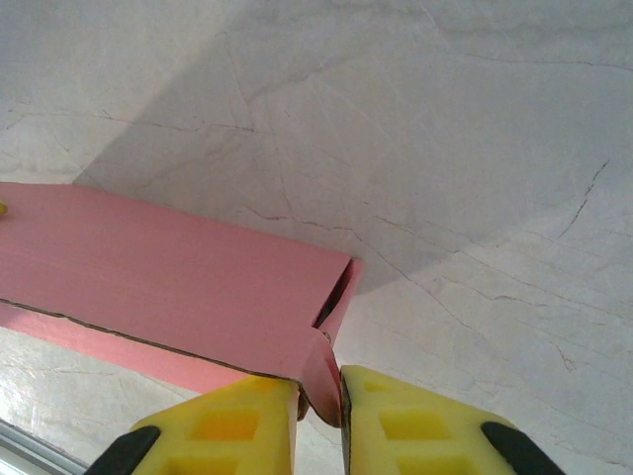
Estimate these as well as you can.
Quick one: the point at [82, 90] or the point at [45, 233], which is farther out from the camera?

the point at [82, 90]

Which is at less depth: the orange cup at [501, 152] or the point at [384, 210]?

I can't find the orange cup in this picture.

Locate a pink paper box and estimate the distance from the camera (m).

[168, 286], 0.124 m

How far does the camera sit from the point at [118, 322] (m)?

0.100 m

